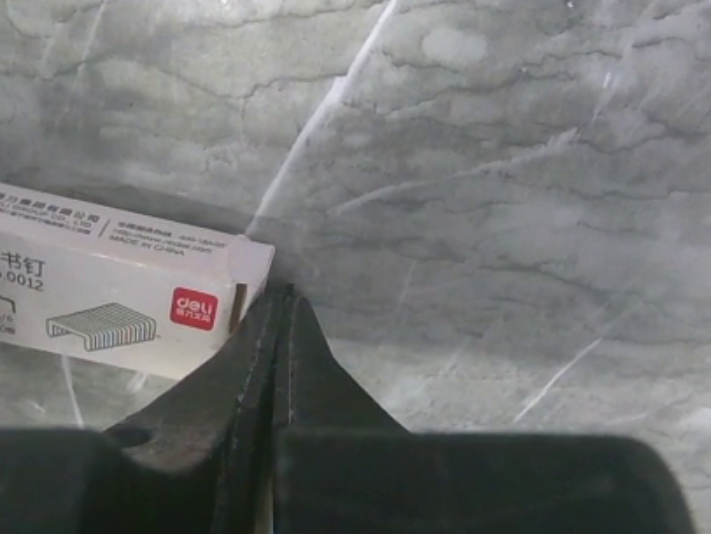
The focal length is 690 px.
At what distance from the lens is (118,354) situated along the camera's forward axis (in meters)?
0.138

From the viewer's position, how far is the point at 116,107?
12.2 centimetres

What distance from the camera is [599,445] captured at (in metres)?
0.035

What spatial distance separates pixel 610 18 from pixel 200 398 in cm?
8.3

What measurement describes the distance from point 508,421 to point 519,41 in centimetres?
9.3

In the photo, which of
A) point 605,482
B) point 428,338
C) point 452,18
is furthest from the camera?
point 428,338

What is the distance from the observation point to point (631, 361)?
0.152 m

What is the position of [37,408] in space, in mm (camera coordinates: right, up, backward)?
(-85, -38, -180)

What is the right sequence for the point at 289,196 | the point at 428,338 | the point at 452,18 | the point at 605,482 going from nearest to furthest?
1. the point at 605,482
2. the point at 452,18
3. the point at 289,196
4. the point at 428,338

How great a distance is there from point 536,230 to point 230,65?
0.065 m

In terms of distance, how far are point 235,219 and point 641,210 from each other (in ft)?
0.251

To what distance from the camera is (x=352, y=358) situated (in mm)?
158

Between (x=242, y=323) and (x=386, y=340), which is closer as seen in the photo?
(x=242, y=323)

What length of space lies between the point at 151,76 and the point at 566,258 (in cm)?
8.5

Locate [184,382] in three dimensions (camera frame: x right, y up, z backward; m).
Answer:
(-0.024, -0.016, -0.095)

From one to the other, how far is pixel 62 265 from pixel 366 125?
0.207 ft

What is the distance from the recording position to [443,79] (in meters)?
0.115

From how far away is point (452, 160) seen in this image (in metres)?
0.125

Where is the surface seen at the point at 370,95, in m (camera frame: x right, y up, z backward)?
(0.003, 0.030, -0.118)

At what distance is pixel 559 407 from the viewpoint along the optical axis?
0.163 metres

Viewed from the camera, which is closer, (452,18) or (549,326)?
(452,18)

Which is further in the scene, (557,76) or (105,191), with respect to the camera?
(105,191)

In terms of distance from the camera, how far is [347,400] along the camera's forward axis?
9.0 cm
